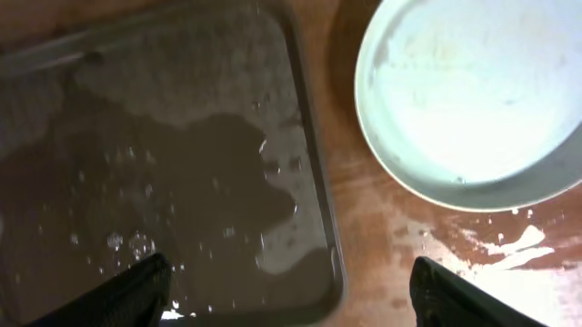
Query: To center the gripper on the tray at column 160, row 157, go left or right?
Result: left
Query: how far till the fingertips are even with the tray
Answer in millimeters. Leave out the unit.
Result: 183
